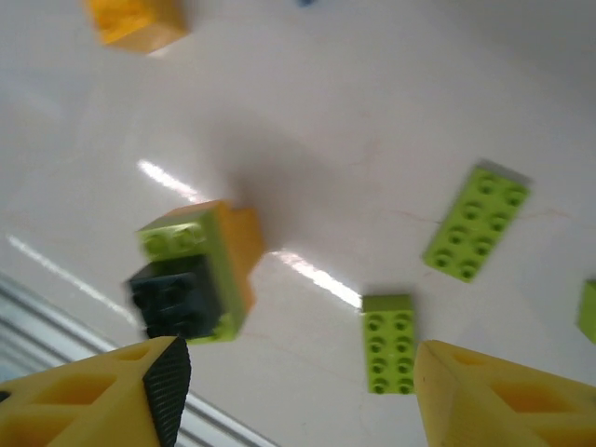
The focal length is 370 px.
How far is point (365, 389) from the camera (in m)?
0.268
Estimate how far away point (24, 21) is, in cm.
22.4
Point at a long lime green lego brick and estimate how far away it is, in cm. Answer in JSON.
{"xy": [489, 202], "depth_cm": 20.1}
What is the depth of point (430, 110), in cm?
20.0
